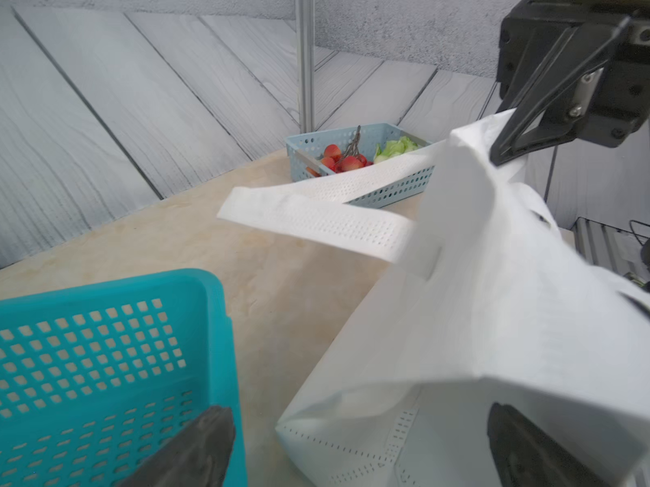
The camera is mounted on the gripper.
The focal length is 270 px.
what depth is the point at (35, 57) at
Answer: About 38.5 cm
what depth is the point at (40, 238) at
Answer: About 40.0 cm
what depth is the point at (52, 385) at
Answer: About 22.9 cm
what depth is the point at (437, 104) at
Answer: About 62.9 cm
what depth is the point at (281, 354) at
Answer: About 29.5 cm
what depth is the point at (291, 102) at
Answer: About 74.4 cm
